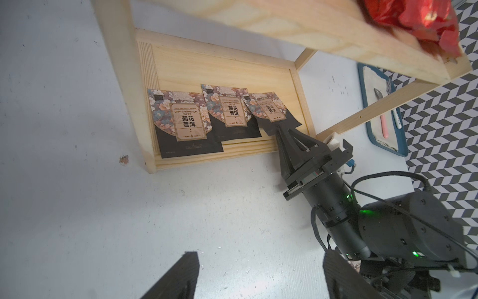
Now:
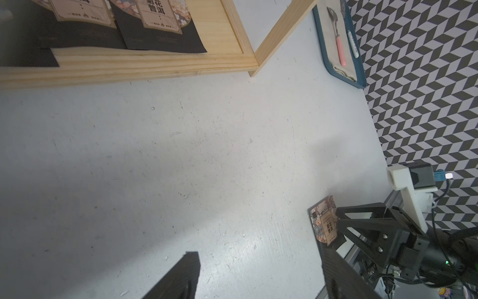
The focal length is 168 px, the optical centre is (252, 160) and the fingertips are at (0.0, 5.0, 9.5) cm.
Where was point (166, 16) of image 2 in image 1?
[277, 112]
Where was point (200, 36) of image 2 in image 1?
[293, 116]
